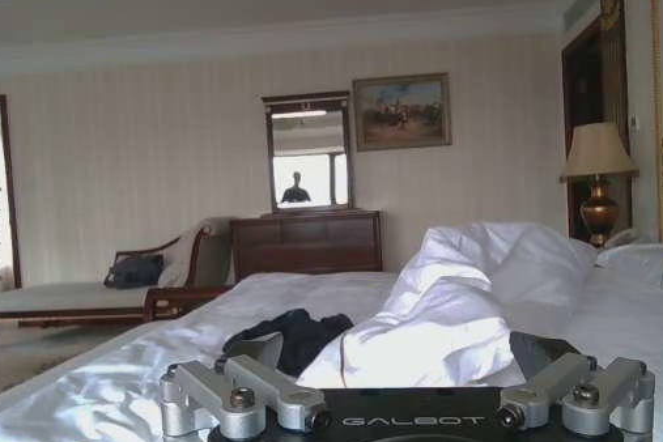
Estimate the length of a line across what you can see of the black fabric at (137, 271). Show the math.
True size ~ 41.3 cm
Opposite edges: (108, 275), (162, 268)
Size in pixels = sqrt((162 - 108)**2 + (275 - 268)**2) = 54 px
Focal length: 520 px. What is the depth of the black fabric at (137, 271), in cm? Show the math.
Depth = focal length * true size / size in pixels = 520 * 41.3 / 54 = 397.7 cm
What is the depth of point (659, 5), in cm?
264.3
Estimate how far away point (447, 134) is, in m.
4.300
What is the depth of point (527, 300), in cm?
122.5
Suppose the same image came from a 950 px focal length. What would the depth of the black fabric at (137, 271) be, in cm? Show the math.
Depth = focal length * true size / size in pixels = 950 * 41.3 / 54 = 726.6 cm
